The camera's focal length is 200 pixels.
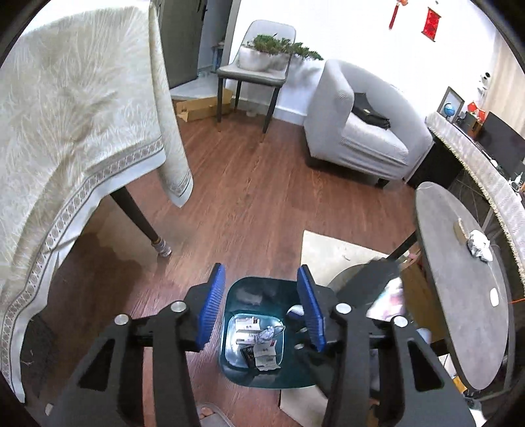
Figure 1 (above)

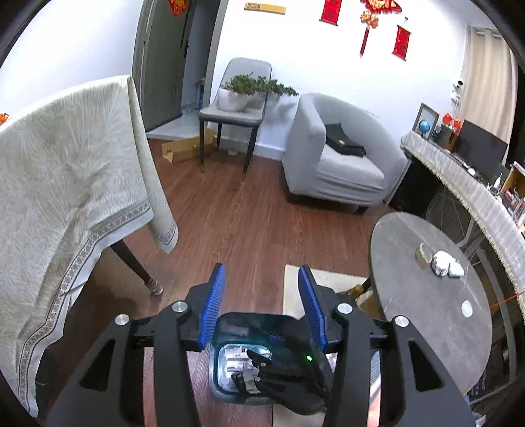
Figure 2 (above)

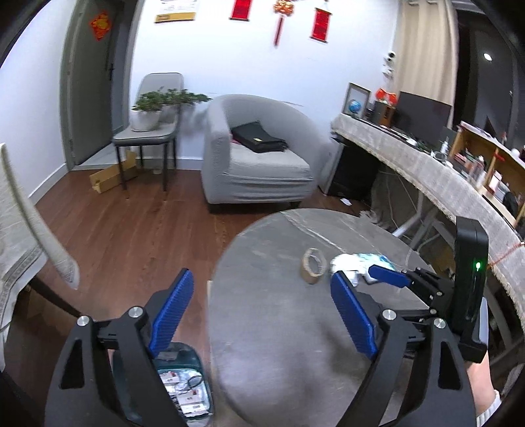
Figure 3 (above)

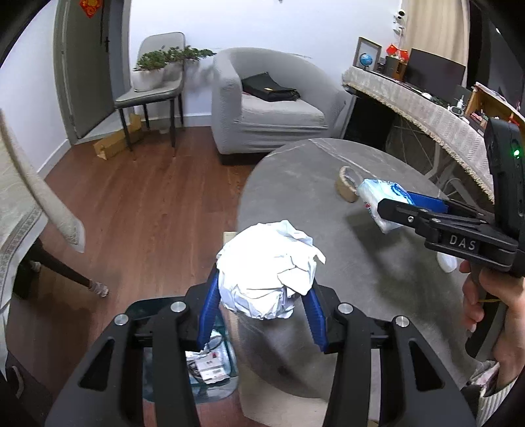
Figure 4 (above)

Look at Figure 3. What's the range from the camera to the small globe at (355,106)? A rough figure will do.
I'd say 135 centimetres.
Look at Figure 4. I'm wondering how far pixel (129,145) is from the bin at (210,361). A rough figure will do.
About 128 centimetres, straight-line.
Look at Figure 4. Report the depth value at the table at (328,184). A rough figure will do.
It's about 26 centimetres away.
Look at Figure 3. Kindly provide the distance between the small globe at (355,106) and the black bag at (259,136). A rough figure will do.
90 centimetres
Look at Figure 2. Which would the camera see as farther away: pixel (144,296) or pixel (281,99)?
That's pixel (281,99).
